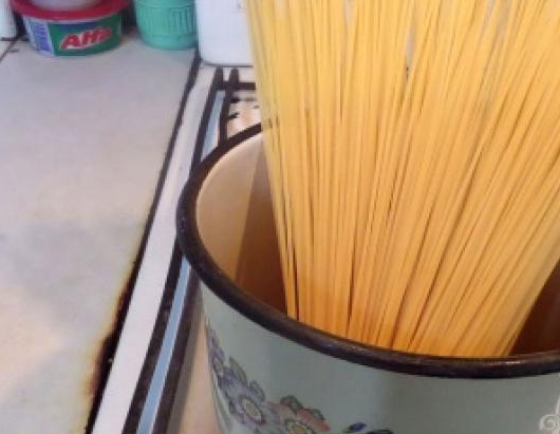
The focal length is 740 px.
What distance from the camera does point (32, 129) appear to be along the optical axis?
0.61 m

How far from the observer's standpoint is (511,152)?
0.27 m

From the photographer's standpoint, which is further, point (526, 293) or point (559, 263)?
point (559, 263)

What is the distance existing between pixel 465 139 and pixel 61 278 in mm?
287

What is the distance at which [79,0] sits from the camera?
2.26ft

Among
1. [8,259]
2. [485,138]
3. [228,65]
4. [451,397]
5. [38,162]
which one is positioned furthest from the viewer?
[228,65]

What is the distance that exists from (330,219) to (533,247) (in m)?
0.08

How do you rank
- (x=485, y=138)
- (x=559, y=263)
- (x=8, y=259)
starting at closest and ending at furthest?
(x=485, y=138) < (x=559, y=263) < (x=8, y=259)

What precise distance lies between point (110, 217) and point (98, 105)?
6.4 inches

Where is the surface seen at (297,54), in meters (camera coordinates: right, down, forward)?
(0.01, -0.06, 0.27)

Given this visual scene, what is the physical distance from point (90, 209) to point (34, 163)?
0.27ft

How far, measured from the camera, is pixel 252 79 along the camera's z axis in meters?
0.65

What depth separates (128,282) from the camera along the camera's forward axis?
0.46 meters

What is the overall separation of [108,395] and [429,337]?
18 centimetres

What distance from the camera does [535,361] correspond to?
211 mm

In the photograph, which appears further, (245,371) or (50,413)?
(50,413)

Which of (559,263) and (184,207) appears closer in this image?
(184,207)

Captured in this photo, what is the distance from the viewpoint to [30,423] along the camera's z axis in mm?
377

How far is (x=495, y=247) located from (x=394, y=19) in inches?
3.6

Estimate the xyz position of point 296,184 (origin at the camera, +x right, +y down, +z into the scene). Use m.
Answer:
(0.01, -0.01, 0.29)

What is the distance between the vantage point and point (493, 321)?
0.29m

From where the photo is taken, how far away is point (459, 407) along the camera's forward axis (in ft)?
0.75

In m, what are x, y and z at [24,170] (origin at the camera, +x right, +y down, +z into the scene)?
(-0.19, -0.03, 0.56)
